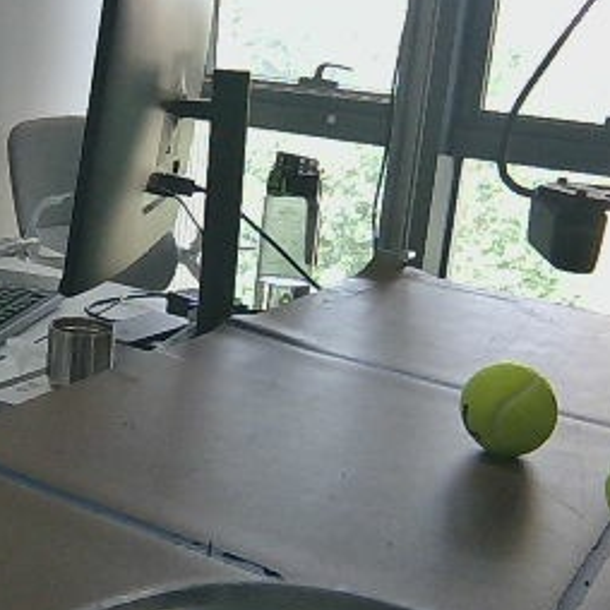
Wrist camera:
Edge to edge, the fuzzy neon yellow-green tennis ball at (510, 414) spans 0.063 m.
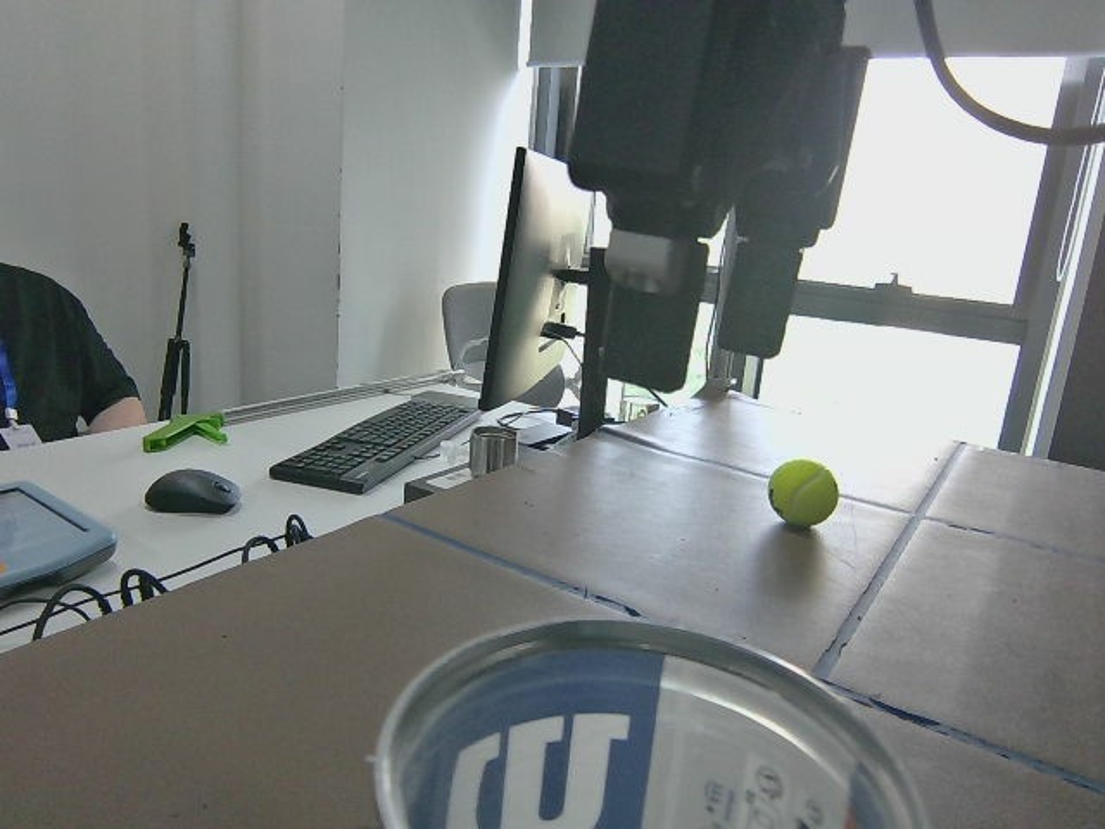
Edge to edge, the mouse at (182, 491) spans 0.055 m.
